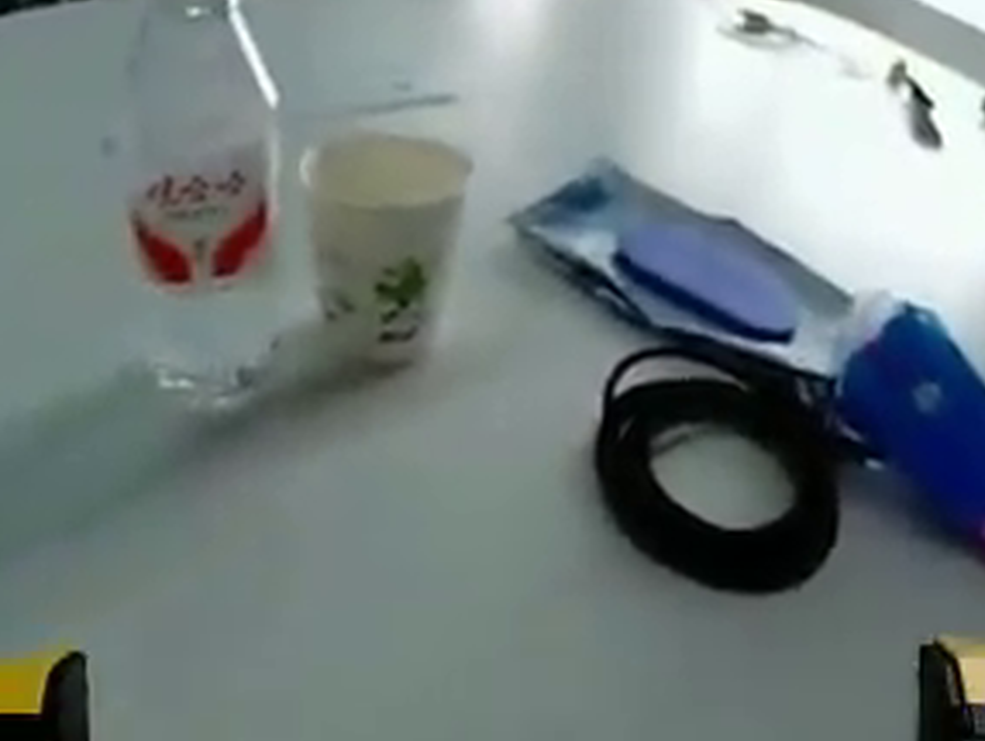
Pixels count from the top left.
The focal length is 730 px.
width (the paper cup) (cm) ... 5.7
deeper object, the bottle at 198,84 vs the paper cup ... paper cup
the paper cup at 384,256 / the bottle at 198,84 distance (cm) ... 10.1
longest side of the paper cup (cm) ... 9.6
